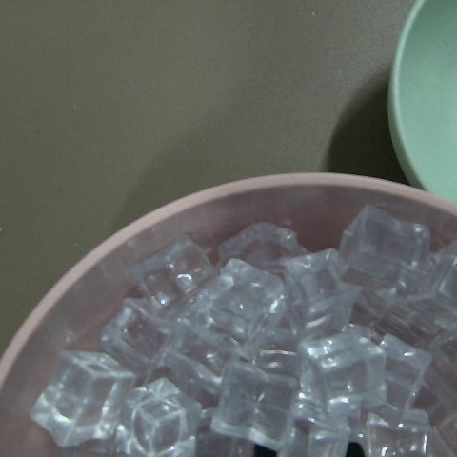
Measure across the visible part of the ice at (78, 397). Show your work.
Physical span ≈ 2.6 cm
Opposite edges: (50, 383), (117, 418)
Span in the image = √((117 − 50)² + (418 − 383)²) = 76 px
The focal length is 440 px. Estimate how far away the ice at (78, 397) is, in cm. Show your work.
Depth = focal length × physical span / span in the image = 440 × 2.6 / 76 = 15.1 cm
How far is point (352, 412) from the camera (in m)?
0.158
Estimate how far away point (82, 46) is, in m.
0.227
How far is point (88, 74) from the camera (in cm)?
22.6
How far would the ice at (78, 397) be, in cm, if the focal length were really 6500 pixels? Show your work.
Depth = focal length × physical span / span in the image = 6500 × 2.6 / 76 = 222.4 cm
